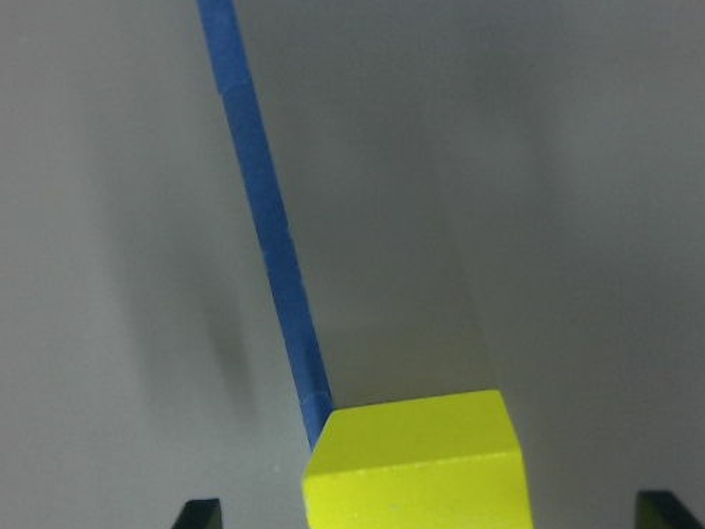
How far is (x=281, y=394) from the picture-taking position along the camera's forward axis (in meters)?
0.199

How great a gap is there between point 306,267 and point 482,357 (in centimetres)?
5.6

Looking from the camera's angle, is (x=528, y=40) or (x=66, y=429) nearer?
(x=528, y=40)

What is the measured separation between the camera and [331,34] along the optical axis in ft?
0.616

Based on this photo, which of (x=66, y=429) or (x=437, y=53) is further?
(x=66, y=429)

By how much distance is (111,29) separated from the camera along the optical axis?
19.5 cm

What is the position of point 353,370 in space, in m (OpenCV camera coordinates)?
(0.000, 0.031, 0.196)

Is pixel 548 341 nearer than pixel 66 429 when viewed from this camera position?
Yes

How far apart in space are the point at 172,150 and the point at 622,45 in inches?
5.02

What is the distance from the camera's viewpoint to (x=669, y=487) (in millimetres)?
187

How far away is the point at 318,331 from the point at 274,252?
0.026m

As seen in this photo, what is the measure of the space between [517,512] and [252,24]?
0.472 ft

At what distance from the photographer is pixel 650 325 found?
0.184 meters

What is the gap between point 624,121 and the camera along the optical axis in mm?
180

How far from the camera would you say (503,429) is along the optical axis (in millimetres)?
160

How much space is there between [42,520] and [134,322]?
0.071m

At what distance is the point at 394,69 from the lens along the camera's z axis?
18.6cm

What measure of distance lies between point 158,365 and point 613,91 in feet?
0.495

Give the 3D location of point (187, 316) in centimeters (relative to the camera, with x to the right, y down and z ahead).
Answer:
(-4.9, 1.5, 20.0)

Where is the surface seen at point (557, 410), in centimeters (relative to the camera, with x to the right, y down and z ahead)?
(5.8, 4.1, 18.9)

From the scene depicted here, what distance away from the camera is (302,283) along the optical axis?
19.5 cm
